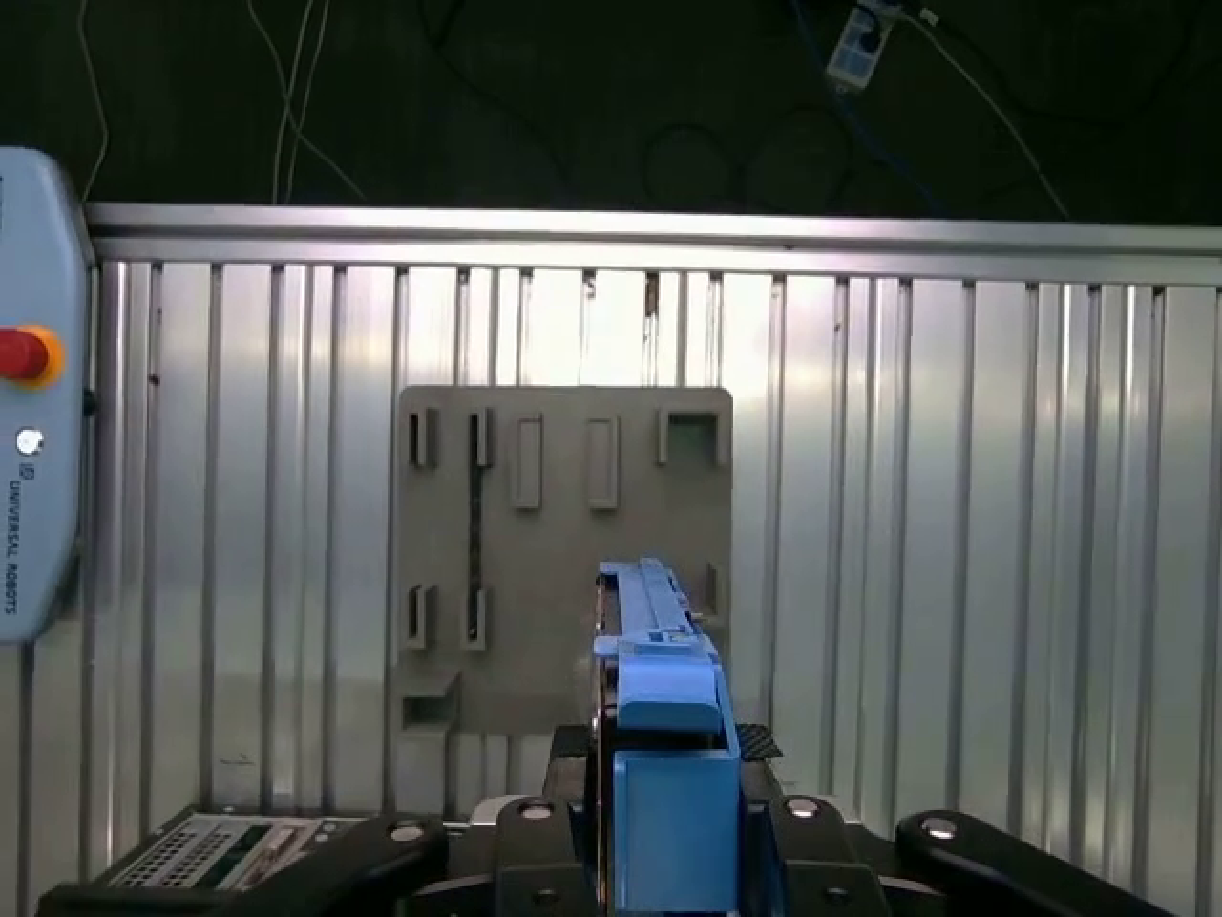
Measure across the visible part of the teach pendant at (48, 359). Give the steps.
Physical size ≈ 28.4 cm
Opposite edges: (48, 159), (48, 629)
Size in pixels = 629 − 159 = 470 px
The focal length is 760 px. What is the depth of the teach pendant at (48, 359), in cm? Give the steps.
Distance from the camera = focal length × physical size / size in pixels = 760 × 28.4 / 470 = 45.9 cm
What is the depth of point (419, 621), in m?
0.451
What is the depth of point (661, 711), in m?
0.126
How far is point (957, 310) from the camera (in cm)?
47.6
